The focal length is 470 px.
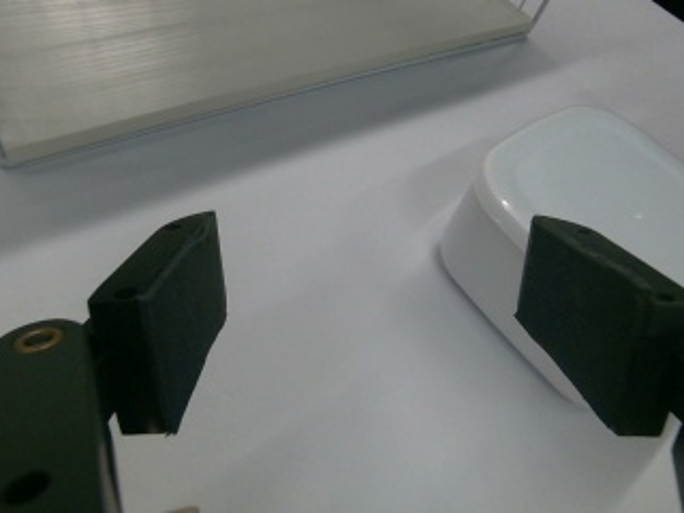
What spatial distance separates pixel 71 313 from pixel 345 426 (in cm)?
12.0

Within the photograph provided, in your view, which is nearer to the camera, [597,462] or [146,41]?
[597,462]

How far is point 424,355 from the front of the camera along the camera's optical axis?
0.698 feet

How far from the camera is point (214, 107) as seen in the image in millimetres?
258

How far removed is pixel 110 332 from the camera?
7.4cm

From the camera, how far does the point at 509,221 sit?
7.54 inches

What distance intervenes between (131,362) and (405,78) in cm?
30.2

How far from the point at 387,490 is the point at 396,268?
10.3 centimetres

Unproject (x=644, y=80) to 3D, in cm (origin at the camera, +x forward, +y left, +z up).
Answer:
(40.6, -26.7, 15.6)

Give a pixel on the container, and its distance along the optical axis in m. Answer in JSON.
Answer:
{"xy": [627, 201], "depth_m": 0.210}

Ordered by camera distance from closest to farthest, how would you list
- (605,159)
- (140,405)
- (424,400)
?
(140,405) → (424,400) → (605,159)

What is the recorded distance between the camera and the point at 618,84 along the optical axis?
392mm

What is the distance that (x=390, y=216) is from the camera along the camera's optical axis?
0.834ft

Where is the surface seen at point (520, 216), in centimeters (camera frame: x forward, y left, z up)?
(19.0, -7.3, 1.6)

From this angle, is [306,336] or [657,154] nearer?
[306,336]

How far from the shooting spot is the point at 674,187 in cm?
22.2

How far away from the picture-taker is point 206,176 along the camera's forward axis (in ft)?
0.790

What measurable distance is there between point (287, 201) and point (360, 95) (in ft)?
0.353
